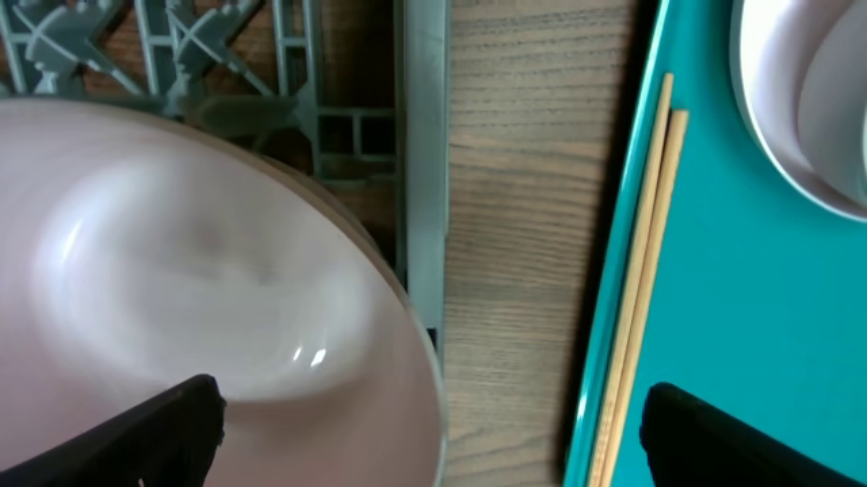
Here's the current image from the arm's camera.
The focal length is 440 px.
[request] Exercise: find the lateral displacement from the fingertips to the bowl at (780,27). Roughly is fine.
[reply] Right: 0.14 m.
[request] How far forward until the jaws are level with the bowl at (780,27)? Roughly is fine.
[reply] 0.13 m.
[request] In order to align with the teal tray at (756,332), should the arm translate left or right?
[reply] Right.
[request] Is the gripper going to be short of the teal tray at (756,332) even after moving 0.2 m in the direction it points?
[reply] No.
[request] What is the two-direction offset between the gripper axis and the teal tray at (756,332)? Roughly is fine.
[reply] Right: 0.18 m and down: 0.07 m.
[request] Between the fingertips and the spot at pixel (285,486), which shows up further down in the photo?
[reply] The spot at pixel (285,486).
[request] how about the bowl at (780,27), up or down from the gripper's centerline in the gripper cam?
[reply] Up.
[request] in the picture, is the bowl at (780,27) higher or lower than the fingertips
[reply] Higher.
